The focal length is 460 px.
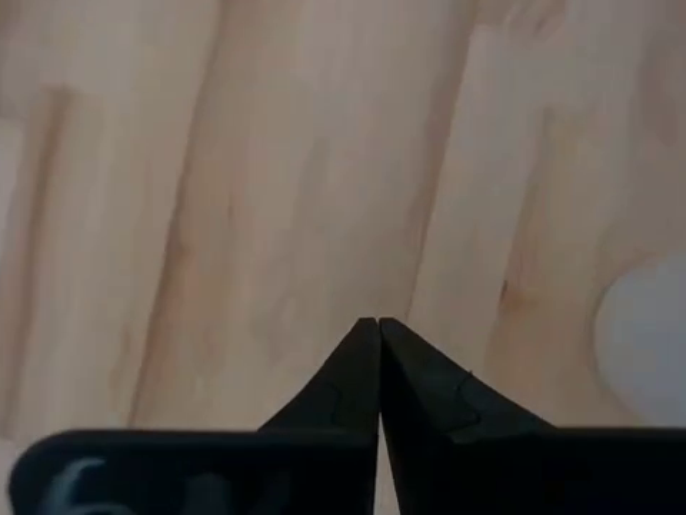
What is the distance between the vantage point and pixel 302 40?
0.26 metres

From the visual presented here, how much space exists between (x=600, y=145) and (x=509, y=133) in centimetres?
5.2

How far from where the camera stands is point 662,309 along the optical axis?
0.26 meters

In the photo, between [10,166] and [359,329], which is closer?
[359,329]

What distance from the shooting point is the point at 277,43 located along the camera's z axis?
26.0 cm

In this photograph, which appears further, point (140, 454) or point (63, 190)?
point (63, 190)

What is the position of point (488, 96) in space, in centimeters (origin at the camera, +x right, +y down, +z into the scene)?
(8.1, -9.0, 26.1)

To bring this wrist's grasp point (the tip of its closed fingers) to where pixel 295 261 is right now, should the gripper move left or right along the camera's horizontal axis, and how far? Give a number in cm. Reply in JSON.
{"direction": "left", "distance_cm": 3.6}

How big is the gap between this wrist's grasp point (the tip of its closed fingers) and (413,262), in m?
0.15

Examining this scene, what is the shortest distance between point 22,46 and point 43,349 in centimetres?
17.3

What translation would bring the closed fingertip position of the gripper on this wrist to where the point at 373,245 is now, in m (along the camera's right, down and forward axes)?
(0.008, -0.027, 0.151)

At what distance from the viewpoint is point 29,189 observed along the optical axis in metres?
0.26

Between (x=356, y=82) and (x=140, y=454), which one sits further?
(x=356, y=82)

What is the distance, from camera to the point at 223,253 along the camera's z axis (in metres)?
0.26

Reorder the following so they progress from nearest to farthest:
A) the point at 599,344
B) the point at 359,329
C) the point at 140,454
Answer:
the point at 140,454 → the point at 359,329 → the point at 599,344

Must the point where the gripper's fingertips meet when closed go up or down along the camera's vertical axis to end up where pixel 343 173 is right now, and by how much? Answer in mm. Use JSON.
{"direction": "up", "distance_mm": 67}

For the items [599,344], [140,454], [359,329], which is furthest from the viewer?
[599,344]

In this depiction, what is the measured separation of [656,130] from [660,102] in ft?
0.05

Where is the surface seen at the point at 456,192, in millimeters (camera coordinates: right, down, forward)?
(64, -36, 260)

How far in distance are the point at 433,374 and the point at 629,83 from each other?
0.865ft

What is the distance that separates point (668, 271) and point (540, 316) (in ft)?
0.25

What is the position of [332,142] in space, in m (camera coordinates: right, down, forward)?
(-0.006, -0.064, 0.260)

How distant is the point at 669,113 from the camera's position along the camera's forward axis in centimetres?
26.1

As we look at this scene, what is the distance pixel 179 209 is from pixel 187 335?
71 mm

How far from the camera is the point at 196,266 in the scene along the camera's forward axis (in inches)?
10.25

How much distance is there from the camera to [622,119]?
26.1 cm

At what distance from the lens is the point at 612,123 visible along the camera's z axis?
26.1cm
